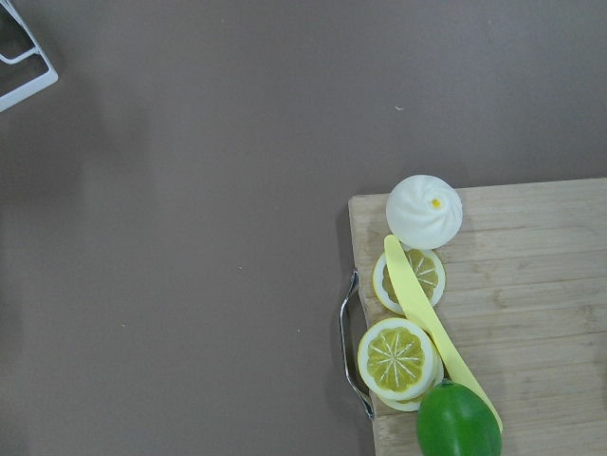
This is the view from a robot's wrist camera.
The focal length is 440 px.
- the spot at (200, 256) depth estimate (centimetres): 36.5
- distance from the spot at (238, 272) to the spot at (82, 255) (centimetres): 12.6
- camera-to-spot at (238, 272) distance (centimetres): 36.4
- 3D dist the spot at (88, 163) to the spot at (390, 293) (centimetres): 27.3
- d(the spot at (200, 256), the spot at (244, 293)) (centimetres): 4.7
